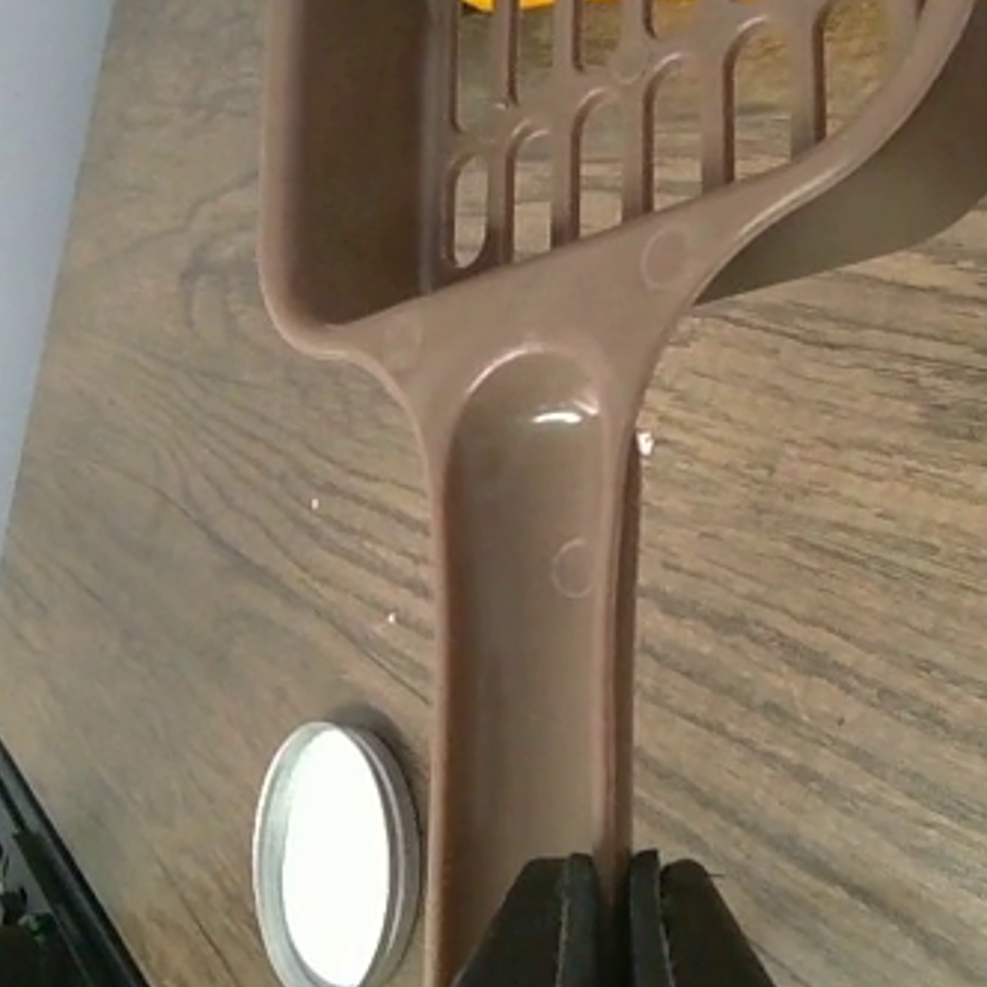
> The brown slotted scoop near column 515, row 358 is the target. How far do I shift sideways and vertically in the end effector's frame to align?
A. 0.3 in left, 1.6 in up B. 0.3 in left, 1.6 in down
A. 0.3 in left, 1.6 in up
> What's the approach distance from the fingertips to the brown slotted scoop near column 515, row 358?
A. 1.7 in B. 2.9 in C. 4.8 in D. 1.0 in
D. 1.0 in
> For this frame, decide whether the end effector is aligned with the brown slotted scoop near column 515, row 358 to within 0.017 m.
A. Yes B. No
B. No
